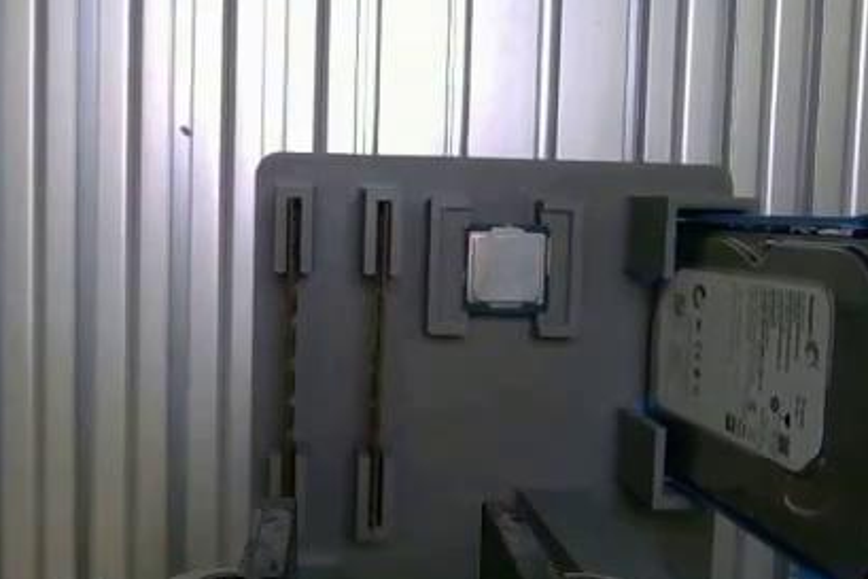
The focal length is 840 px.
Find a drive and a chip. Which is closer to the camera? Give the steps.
Drive: pixel (786, 382), depth ≈ 26.5 cm
Chip: pixel (506, 266), depth ≈ 35.0 cm
Compare the depths: 26.5 < 35.0
Answer: drive
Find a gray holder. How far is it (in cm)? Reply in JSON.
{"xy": [501, 404], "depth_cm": 36.4}
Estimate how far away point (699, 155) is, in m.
0.368
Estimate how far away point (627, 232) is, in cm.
35.9
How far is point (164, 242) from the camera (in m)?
0.361
